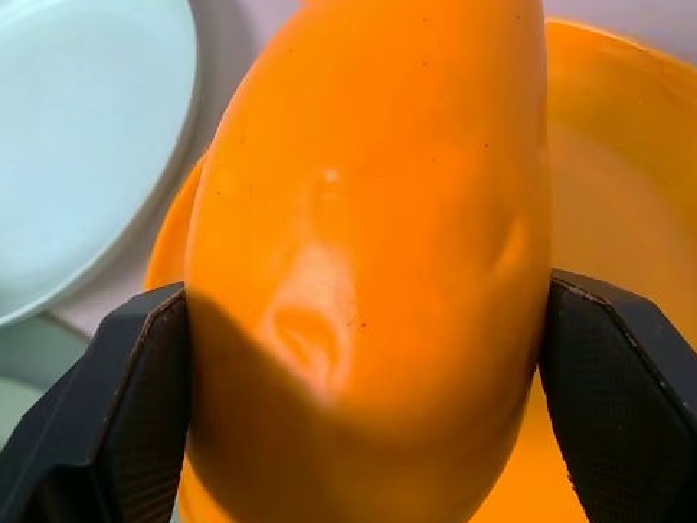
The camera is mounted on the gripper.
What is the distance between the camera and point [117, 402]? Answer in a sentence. The distance between the camera and point [117, 402] comes out to 2.5 inches.
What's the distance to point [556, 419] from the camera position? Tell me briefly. Along the camera's viewing axis, point [556, 419] is 3.5 inches out.
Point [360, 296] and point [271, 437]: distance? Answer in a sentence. Measured point to point, point [360, 296] and point [271, 437] are 0.9 inches apart.
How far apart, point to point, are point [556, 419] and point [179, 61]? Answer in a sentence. The vector from point [556, 419] to point [179, 61] has a length of 8.7 inches.
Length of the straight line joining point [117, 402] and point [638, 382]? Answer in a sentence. The direct distance between point [117, 402] and point [638, 382] works out to 2.4 inches.
